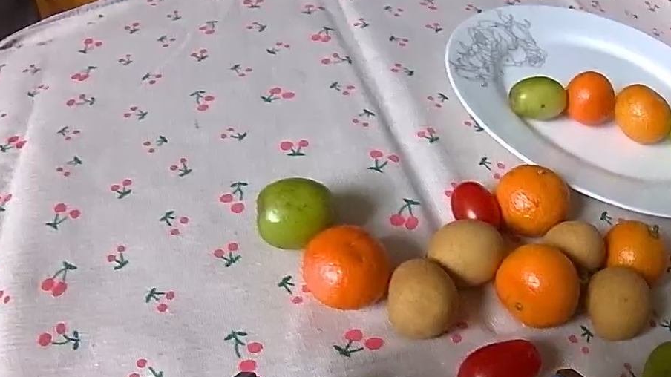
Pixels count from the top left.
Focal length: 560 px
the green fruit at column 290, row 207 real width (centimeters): 3.0
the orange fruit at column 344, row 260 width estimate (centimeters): 3.3
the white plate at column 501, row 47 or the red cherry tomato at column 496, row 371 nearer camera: red cherry tomato
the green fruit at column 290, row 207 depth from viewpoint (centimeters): 21.1
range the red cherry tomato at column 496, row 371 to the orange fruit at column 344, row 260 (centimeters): 6.7
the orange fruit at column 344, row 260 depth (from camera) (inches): 7.8
